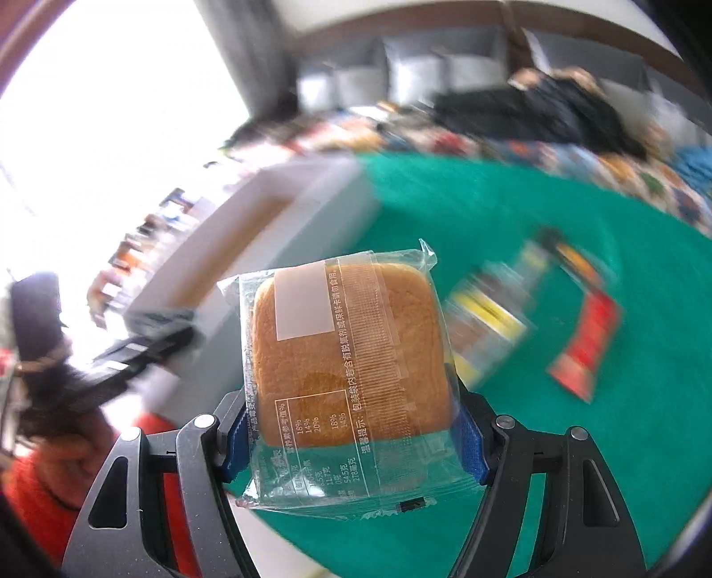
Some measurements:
(1) Which object, the point at (325, 468) or the point at (385, 110), has more distance to the camera?
(a) the point at (385, 110) (b) the point at (325, 468)
Solution: (a)
(2) Which object, the point at (247, 181) or the point at (168, 189), has more distance to the camera?
(a) the point at (247, 181) (b) the point at (168, 189)
Solution: (b)
(3) Which object, the point at (167, 189) or the point at (263, 188), has more distance to the camera?
(a) the point at (167, 189) (b) the point at (263, 188)
Solution: (a)
(4) Say the depth of the point at (247, 291).
(a) 11 centimeters (b) 17 centimeters
Solution: (a)
(5) Measure how far the point at (247, 291) and the point at (247, 181) are from each other.
(a) 12 centimeters (b) 55 centimeters (c) 25 centimeters (d) 5 centimeters
Solution: (b)
